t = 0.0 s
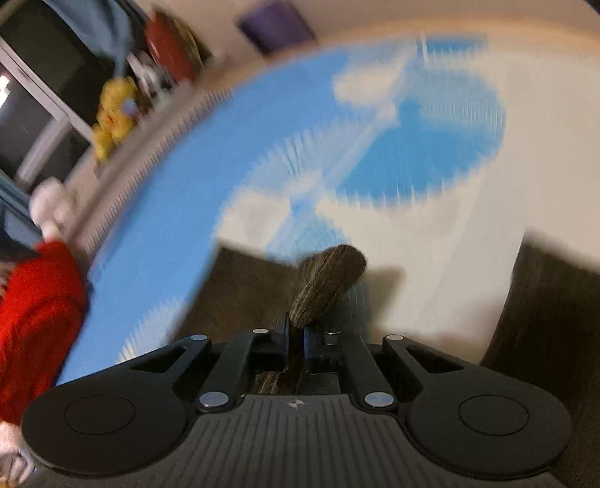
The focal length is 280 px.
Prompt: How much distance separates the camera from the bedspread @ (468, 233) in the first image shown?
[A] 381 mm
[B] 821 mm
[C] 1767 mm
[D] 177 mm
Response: D

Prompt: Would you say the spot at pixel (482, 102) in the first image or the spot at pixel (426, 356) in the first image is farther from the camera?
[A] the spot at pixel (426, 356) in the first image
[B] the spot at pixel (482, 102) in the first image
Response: B

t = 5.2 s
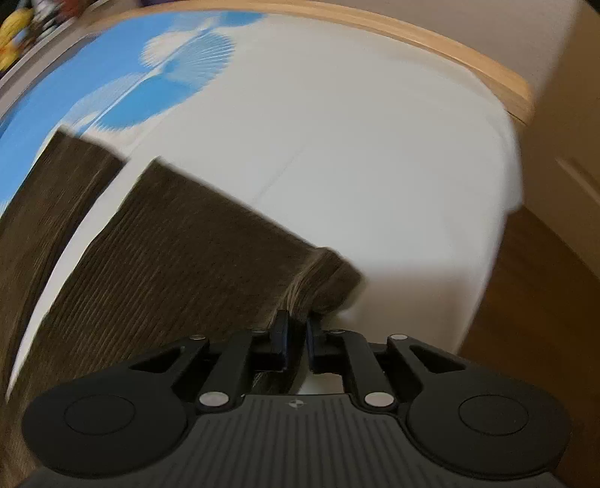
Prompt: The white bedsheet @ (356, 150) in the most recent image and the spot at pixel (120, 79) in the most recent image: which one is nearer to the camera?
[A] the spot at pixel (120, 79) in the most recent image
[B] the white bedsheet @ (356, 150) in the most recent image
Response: B

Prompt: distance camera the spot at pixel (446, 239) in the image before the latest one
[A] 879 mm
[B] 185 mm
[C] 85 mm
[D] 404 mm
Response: B

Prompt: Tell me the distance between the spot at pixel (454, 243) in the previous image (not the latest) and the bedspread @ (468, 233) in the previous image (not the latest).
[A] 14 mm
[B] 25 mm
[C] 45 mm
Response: A

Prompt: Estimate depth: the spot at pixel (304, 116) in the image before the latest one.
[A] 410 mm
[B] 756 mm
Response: A

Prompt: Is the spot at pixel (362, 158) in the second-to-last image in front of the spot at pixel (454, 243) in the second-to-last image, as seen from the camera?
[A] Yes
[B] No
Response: B

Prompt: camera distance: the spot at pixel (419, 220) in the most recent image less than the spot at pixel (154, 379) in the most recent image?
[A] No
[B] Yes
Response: A

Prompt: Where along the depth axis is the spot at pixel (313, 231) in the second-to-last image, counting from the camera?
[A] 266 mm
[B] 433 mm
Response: A

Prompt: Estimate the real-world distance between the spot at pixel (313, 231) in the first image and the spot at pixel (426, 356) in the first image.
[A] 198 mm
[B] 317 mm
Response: A

